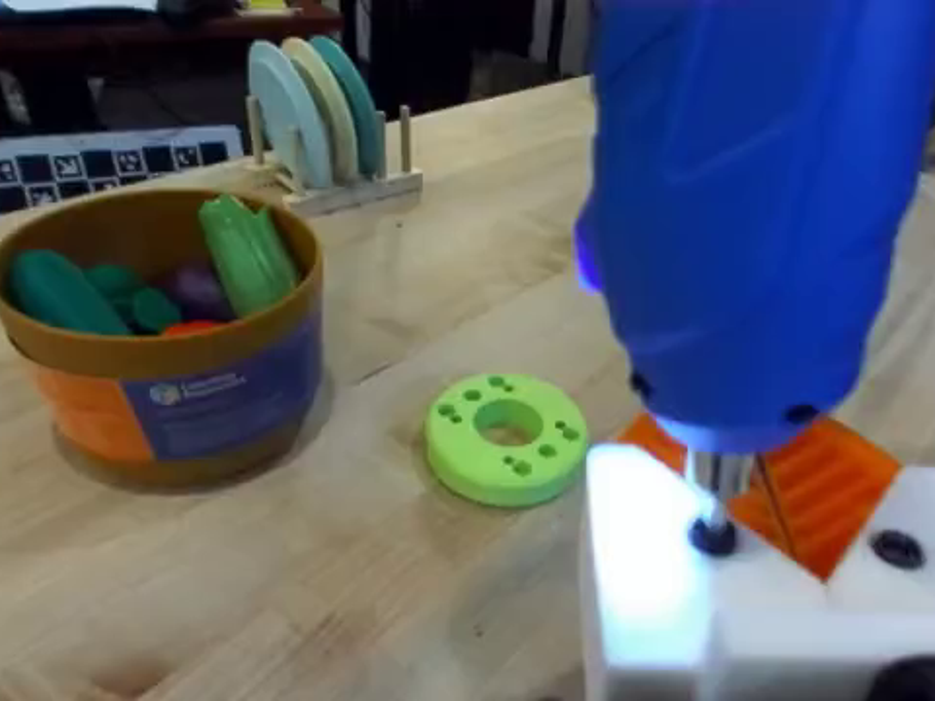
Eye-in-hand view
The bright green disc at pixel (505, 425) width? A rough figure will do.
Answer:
Roughly 3 inches.
